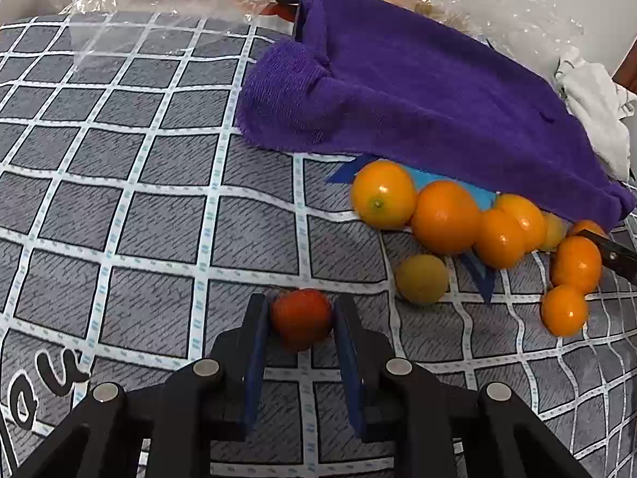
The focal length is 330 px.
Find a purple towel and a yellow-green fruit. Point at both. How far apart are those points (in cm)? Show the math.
Purple towel: at (379, 79), depth ~ 24.2 cm
Yellow-green fruit: at (421, 277), depth ~ 13.7 cm
Difference in the image plane ~ 13.6 cm
Depth difference = 24.2 - 13.7 = 10.5 cm
Distance = sqrt(difference in the image plane**2 + depth difference**2) = sqrt(13.6**2 + 10.5**2) = 17.2 cm
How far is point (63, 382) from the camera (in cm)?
8.9
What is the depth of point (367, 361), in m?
0.080
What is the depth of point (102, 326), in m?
0.108
